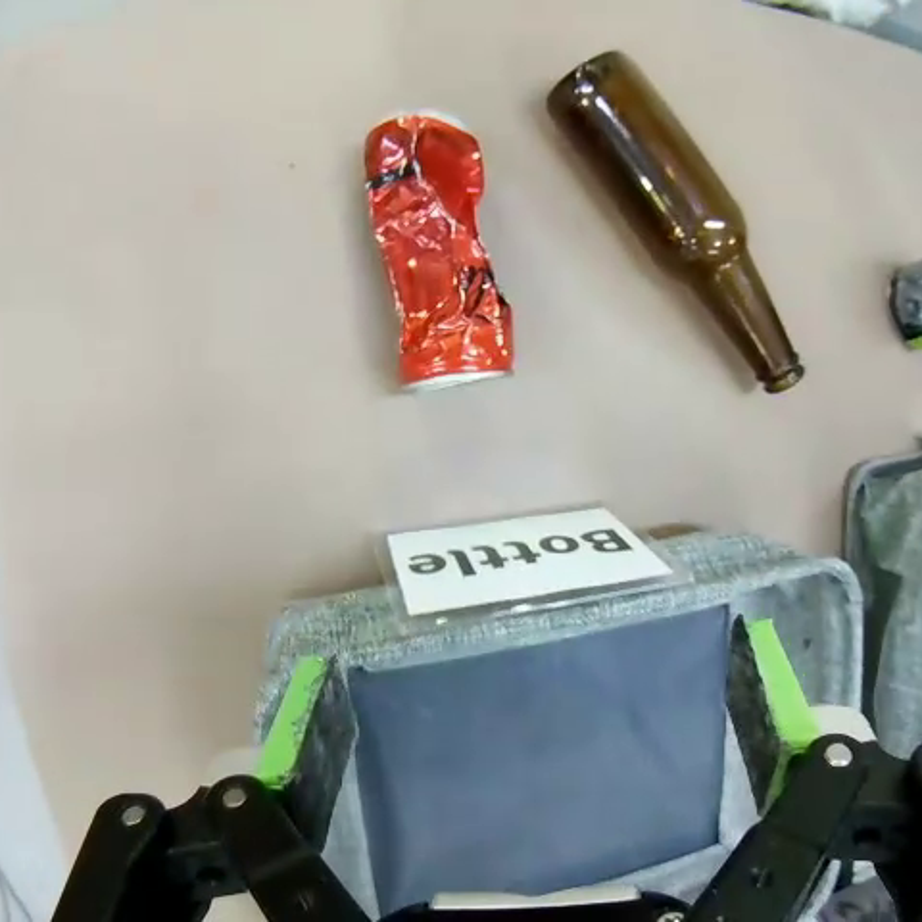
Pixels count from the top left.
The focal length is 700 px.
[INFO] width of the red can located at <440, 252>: 1.7 inches
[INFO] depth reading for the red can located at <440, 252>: 11.2 inches
